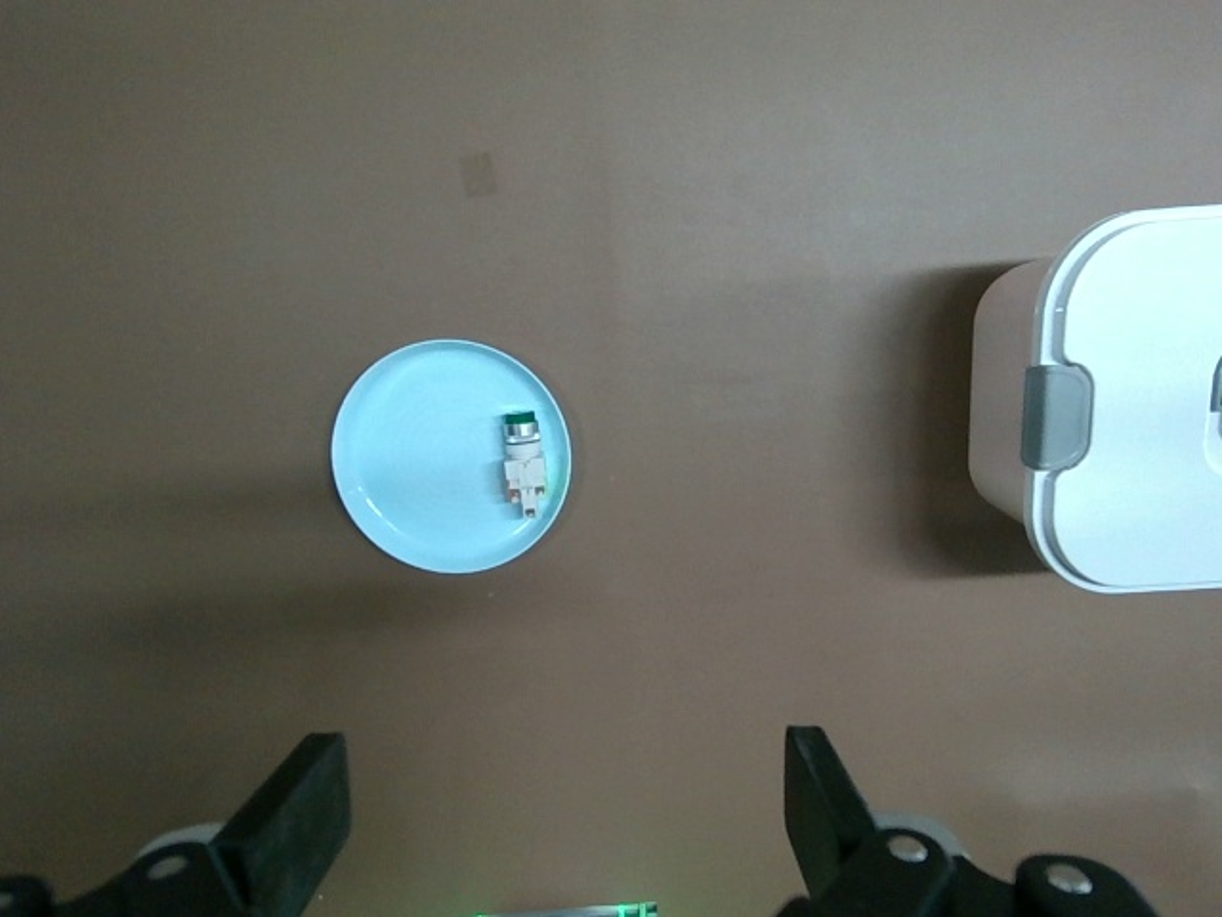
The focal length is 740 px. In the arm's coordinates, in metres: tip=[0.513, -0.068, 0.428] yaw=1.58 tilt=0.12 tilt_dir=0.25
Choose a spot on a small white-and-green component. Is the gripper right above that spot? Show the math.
Small white-and-green component: at (522, 465)
Going straight down, the gripper lands at: (588, 434)
Gap right in the picture ≈ -0.050 m
Gap up in the picture ≈ -0.017 m
Picture right, in the arm's axes = (cos(yaw), sin(yaw)) = (cos(1.58), sin(1.58)) = (-0.009, 1.000)
Picture up, in the arm's axes = (-sin(yaw), cos(yaw)) = (-1.000, -0.009)
Move = gap right · picture right + gap up · picture up = -0.050 · (-0.009, 1.000) + (-0.017) · (-1.000, -0.009) = (0.017, -0.050) m
Target = tip + move = (0.513, -0.068) + (0.017, -0.050) = (0.530, -0.118) m
Length of the move = √(0.017² + (-0.050)²) = 0.053 m
Lined up (within 0.02 m)? 0.053 ≥ 0.02, so no
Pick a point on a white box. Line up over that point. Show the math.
White box: at (1146, 402)
Going straight down, the gripper lands at: (588, 434)
Gap right in the picture ≈ 0.342 m
Gap up in the picture ≈ 0.036 m
Picture right, in the arm's axes = (cos(yaw), sin(yaw)) = (cos(1.58), sin(1.58)) = (-0.009, 1.000)
Picture up, in the arm's axes = (-sin(yaw), cos(yaw)) = (-1.000, -0.009)
Move = gap right · picture right + gap up · picture up = 0.342 · (-0.009, 1.000) + 0.036 · (-1.000, -0.009) = (-0.039, 0.342) m
Target = tip + move = (0.513, -0.068) + (-0.039, 0.342) = (0.474, 0.274) m
Length of the move = √((-0.039)² + 0.342²) = 0.344 m
Already lined up (within 0.02 m)? 0.344 ≥ 0.02, so no
